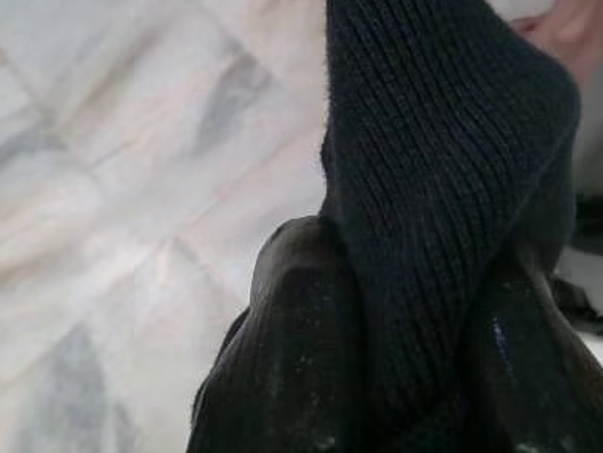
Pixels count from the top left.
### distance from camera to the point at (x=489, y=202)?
It's about 62 millimetres away.

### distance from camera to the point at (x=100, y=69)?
It's about 1070 millimetres away.

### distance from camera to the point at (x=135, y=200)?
It's about 959 millimetres away.

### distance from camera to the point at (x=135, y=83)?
It's about 1044 millimetres away.

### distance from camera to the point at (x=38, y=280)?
It's about 942 millimetres away.

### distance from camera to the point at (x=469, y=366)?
It's about 60 millimetres away.

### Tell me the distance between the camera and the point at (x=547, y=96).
Its depth is about 68 millimetres.

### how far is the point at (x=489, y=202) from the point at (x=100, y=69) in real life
Just about 1101 millimetres.

